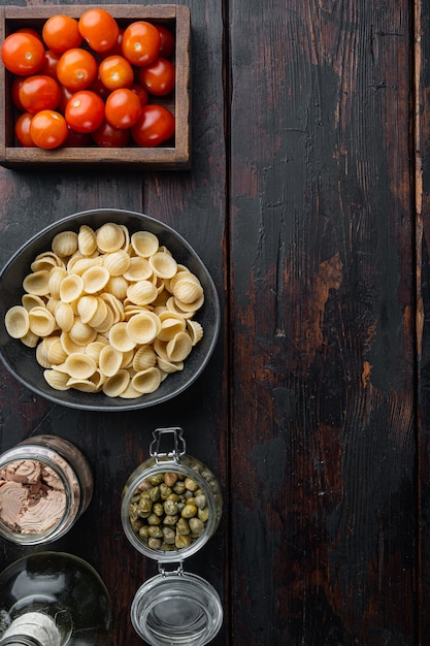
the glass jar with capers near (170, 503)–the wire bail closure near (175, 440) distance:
4.1 cm
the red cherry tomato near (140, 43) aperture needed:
3.0 cm
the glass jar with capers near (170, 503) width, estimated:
6.3 cm
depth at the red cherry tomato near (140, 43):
66.0 cm
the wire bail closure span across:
2.7 cm
